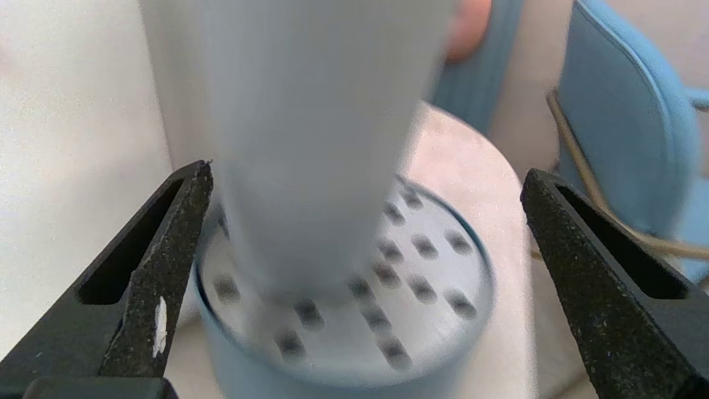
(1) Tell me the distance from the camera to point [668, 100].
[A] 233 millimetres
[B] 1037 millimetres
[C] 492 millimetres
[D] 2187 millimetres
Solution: [C] 492 millimetres
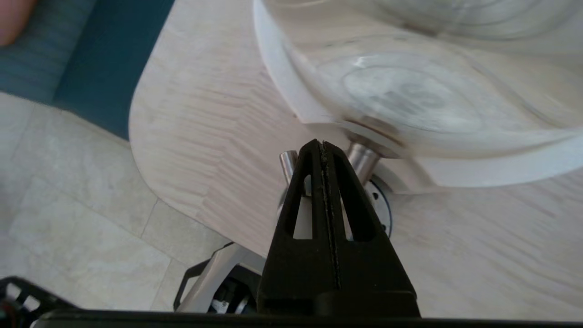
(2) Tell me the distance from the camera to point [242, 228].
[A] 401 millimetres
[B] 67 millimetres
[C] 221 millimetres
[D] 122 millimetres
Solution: [A] 401 millimetres
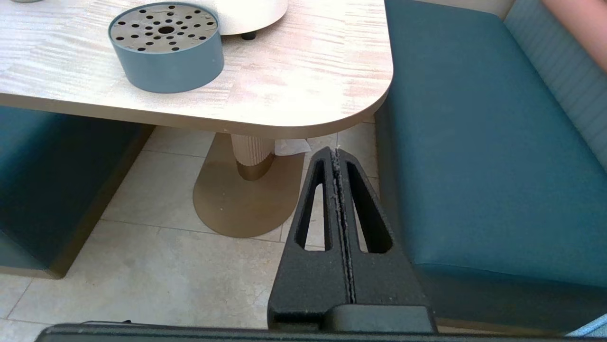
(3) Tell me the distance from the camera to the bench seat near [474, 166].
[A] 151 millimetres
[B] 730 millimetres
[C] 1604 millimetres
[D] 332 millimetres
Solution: [B] 730 millimetres
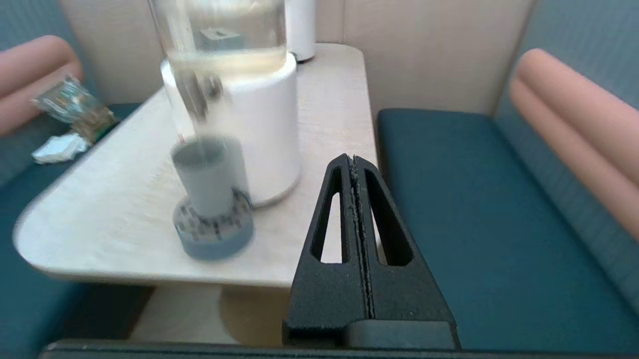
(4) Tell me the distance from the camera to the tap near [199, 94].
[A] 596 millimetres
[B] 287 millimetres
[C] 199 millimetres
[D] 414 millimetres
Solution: [D] 414 millimetres
